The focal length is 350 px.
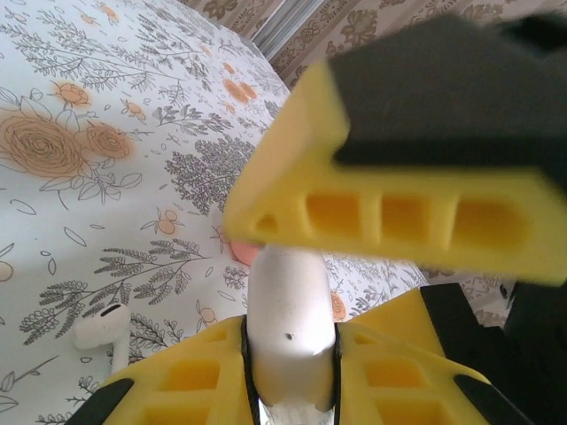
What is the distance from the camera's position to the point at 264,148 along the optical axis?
0.070m

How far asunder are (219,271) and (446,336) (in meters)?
0.142

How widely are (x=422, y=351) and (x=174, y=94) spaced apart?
30.9 centimetres

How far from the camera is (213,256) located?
229 mm

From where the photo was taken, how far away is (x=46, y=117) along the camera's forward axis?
195mm

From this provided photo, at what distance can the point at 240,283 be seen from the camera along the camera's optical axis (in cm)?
23.3

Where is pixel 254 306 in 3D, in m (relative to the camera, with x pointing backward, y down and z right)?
(-0.082, 0.022, -0.008)

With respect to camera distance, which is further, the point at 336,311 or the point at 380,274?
the point at 380,274

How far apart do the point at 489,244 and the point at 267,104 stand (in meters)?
0.472

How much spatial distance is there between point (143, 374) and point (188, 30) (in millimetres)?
466

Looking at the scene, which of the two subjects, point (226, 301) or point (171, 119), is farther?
point (171, 119)

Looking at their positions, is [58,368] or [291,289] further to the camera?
[58,368]

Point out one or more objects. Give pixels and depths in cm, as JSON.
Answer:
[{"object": "white charging case", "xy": [291, 302], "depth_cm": 7.9}]

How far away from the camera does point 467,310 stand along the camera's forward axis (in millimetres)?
133

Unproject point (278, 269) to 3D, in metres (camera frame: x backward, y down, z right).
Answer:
(-0.084, 0.014, -0.002)

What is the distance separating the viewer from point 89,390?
133mm

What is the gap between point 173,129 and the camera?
282 millimetres

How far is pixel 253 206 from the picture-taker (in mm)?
63
